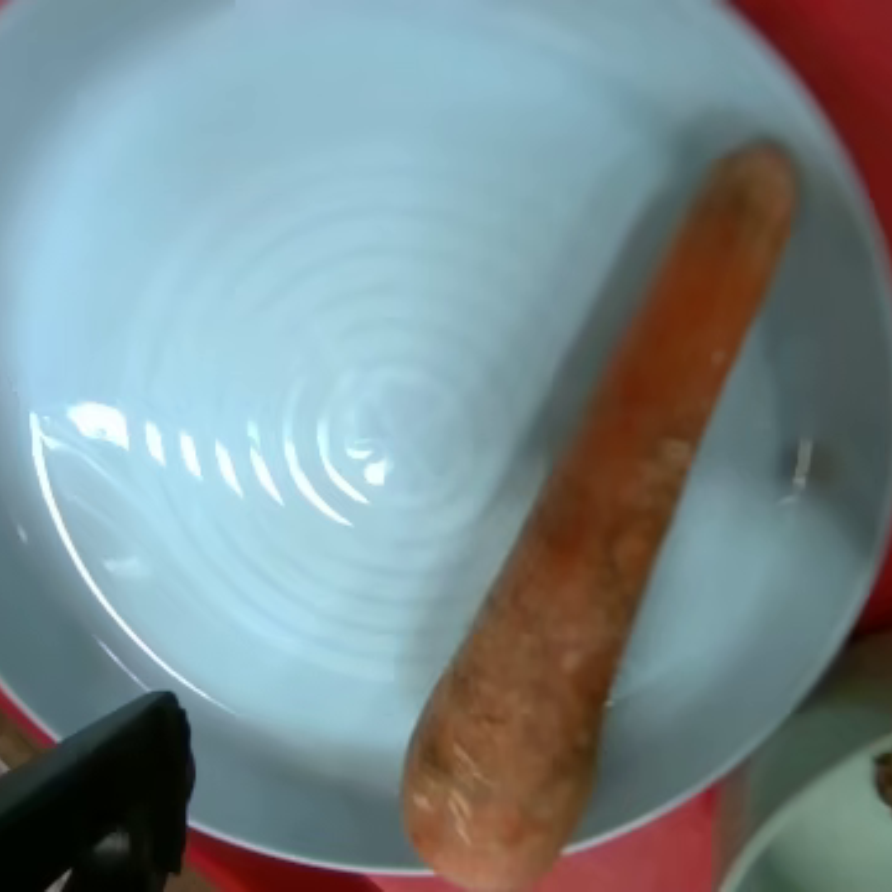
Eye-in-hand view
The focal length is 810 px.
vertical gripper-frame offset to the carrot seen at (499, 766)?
Go 4.0 cm down.
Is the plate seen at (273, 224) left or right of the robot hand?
Should be left.
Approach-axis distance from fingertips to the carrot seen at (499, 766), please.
3.2 cm or so.
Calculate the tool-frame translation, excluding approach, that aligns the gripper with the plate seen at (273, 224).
You'd move 5.2 cm left and 4.4 cm up.
